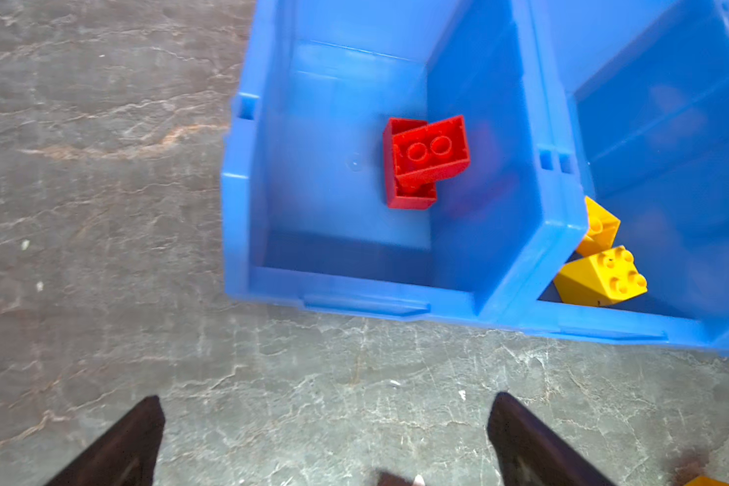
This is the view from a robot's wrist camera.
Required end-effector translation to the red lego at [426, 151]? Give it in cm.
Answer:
Right 7.0 cm / up 2.8 cm / forward 15.8 cm
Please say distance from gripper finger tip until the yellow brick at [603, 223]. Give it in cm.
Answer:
27.2 cm
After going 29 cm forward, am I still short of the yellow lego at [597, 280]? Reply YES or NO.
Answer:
NO
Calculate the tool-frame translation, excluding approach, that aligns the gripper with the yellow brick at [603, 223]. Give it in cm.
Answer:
Right 21.5 cm / down 2.6 cm
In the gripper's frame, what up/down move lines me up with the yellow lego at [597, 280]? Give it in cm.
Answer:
Down 4.5 cm
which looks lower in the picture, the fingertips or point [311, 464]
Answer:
Point [311, 464]
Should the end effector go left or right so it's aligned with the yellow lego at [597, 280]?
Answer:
Right
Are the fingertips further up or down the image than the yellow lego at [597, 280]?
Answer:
Down
